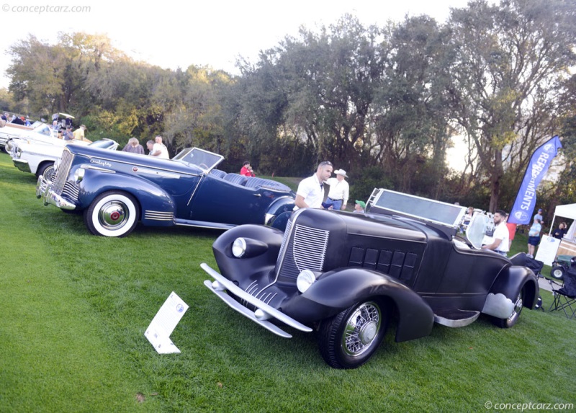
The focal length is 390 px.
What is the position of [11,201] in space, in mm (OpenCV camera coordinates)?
(-5361, -98, 7562)

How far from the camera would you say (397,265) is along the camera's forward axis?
3867mm

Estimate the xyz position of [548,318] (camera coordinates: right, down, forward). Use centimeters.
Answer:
(407, 175, 610)

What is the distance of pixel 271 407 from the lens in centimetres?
268

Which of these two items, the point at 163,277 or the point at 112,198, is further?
the point at 112,198

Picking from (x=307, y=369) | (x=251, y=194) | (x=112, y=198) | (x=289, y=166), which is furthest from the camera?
(x=289, y=166)

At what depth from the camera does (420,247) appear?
398cm

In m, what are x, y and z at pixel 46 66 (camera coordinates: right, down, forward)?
(-21.28, -12.31, 34.31)

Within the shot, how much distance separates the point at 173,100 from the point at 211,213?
2528cm

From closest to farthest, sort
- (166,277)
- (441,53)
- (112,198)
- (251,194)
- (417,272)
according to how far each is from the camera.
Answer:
(417,272), (166,277), (112,198), (251,194), (441,53)

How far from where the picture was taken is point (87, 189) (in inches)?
224

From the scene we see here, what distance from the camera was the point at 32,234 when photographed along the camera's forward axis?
5562 mm

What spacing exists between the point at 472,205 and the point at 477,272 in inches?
750

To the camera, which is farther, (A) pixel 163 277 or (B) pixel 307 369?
(A) pixel 163 277

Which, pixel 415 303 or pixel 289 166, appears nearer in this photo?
pixel 415 303

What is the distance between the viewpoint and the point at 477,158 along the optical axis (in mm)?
22219

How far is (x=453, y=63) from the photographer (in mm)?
16812

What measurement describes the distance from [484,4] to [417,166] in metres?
8.60

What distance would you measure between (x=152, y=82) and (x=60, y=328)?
31.2m

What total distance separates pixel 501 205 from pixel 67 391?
2252 cm

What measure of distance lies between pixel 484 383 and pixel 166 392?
109 inches

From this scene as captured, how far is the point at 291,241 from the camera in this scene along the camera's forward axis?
3.72m

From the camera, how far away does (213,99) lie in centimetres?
2680
